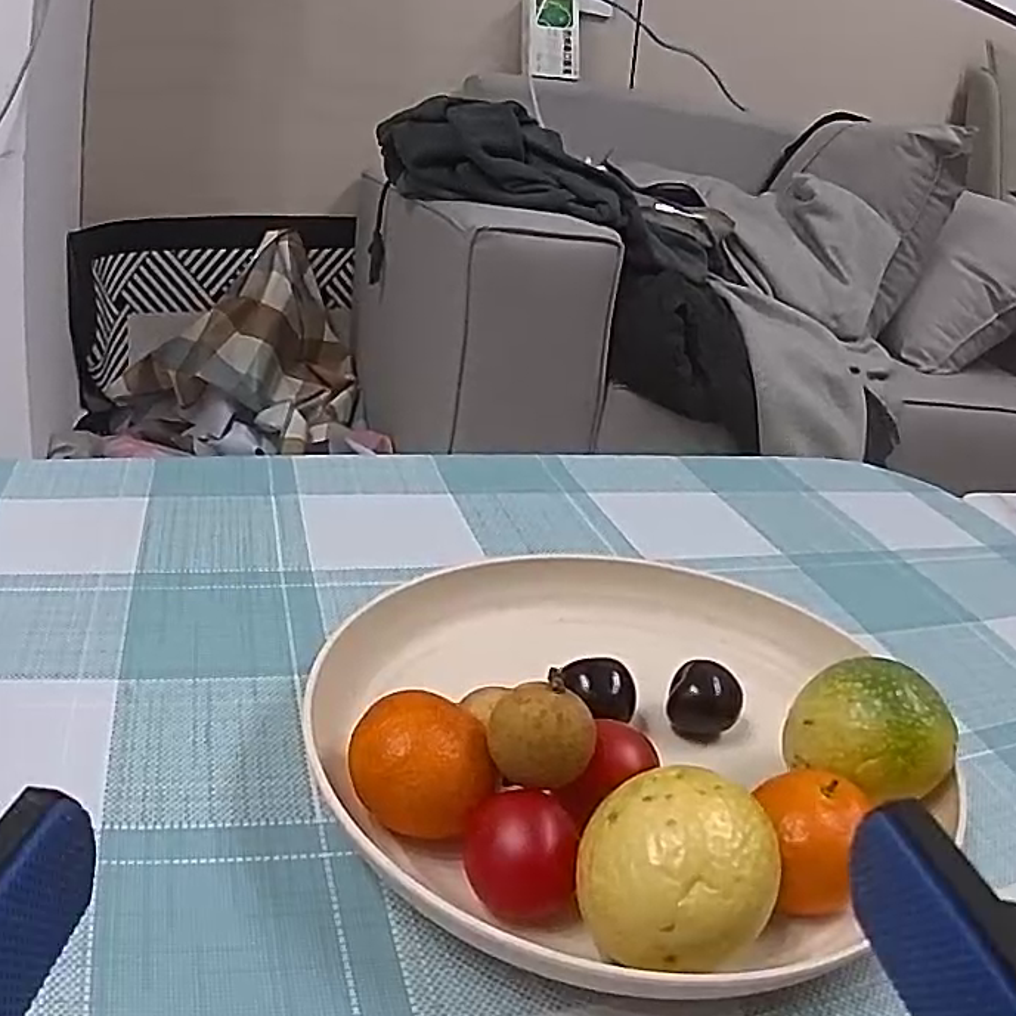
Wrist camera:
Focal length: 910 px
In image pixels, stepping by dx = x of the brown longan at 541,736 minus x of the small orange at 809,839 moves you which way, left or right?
Left
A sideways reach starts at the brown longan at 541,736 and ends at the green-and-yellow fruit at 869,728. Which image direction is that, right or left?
Right
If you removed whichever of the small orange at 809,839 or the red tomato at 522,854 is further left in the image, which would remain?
The small orange
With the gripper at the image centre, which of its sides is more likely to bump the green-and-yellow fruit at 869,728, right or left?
Right
